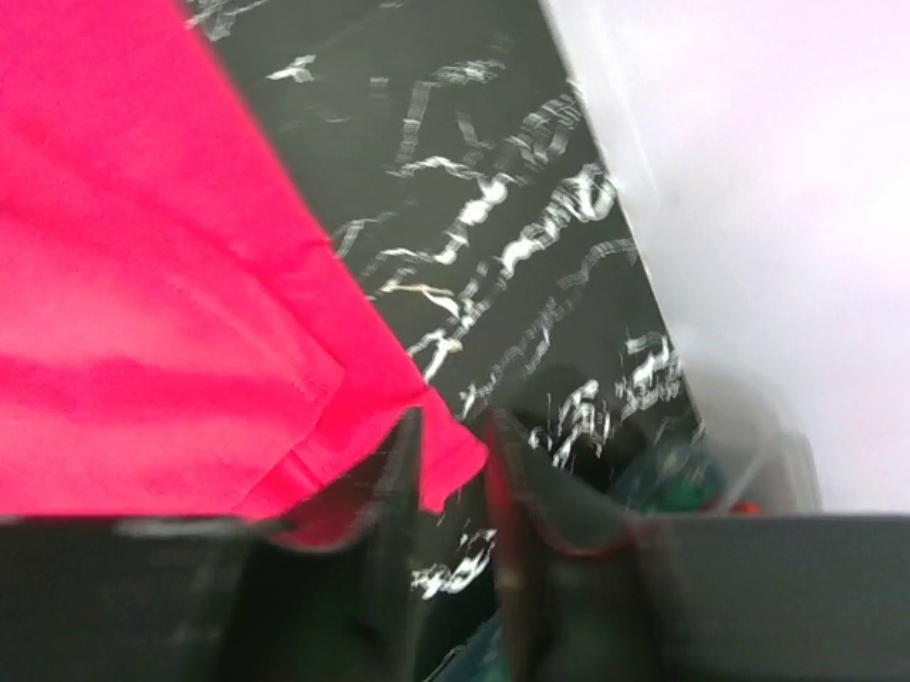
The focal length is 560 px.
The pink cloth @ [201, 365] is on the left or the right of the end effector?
left

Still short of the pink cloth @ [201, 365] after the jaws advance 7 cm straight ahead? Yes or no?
no

